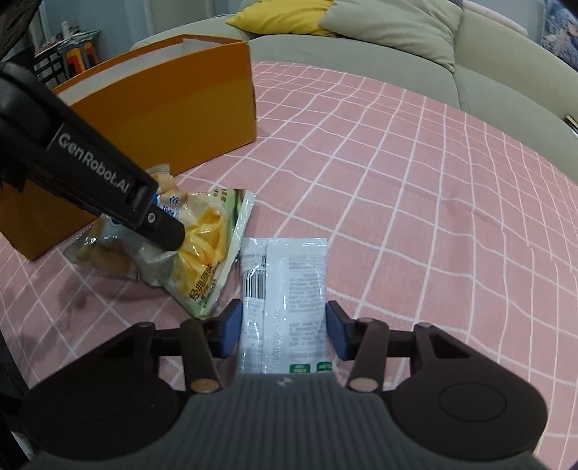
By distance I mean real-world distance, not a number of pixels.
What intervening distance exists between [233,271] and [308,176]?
0.396 ft

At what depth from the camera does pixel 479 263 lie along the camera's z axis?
18.1 cm

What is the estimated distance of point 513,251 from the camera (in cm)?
18.7

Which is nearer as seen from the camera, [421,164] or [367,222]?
[367,222]

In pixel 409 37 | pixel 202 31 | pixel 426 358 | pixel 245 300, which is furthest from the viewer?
pixel 202 31

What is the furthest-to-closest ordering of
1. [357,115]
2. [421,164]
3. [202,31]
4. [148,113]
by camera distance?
[202,31] → [357,115] → [421,164] → [148,113]

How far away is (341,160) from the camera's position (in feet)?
0.859

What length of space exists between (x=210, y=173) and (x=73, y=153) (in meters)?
0.187

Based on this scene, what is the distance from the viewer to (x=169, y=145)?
0.749ft

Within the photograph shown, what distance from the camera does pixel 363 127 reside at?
30.3 cm

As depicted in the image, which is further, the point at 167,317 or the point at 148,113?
the point at 148,113

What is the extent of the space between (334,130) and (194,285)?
9.53 inches

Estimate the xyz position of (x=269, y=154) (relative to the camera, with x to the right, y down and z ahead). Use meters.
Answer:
(-0.017, -0.093, 0.267)

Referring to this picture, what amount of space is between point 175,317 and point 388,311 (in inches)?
5.53

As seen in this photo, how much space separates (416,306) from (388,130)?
23.2 centimetres

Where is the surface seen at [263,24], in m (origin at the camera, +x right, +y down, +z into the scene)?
(-0.083, -0.777, 0.718)

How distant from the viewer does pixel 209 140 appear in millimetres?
252

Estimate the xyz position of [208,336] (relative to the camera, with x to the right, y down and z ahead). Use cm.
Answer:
(-2.9, 3.3, 9.3)

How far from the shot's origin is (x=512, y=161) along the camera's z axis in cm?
28.0

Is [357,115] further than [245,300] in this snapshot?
Yes

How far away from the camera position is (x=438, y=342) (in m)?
0.076

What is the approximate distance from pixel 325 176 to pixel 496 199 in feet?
0.644

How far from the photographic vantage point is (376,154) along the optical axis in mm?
269
